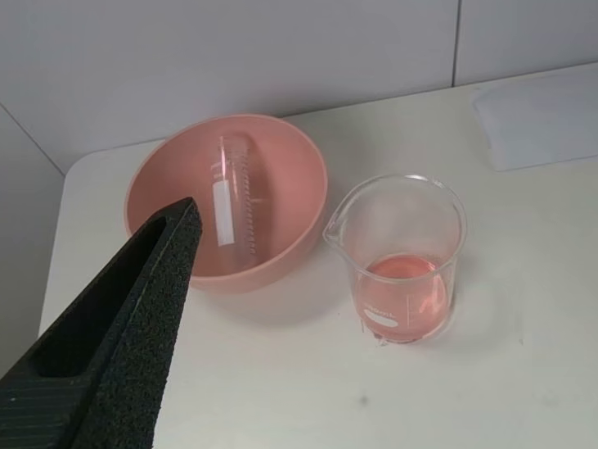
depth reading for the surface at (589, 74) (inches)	19
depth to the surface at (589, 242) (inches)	16
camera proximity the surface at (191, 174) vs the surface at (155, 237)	surface at (155, 237)
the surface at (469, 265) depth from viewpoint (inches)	16
